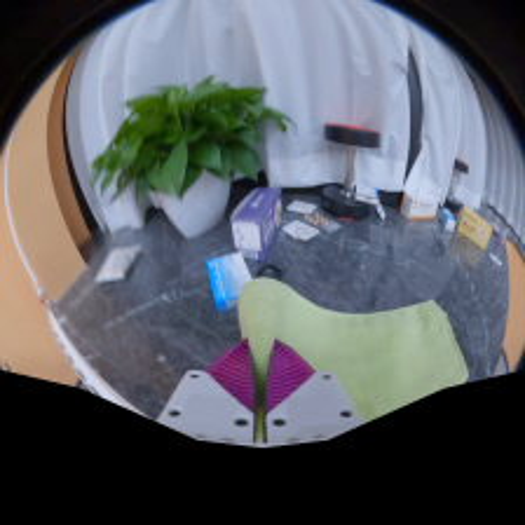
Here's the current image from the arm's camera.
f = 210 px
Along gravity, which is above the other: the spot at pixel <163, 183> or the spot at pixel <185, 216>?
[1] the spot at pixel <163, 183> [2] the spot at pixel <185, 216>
1

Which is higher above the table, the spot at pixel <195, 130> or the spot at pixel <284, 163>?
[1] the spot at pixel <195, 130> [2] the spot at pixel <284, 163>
1

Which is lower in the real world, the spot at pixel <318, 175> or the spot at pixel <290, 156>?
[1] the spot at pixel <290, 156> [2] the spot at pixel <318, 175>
2

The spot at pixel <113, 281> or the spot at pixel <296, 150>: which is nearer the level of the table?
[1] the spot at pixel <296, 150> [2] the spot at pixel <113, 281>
2

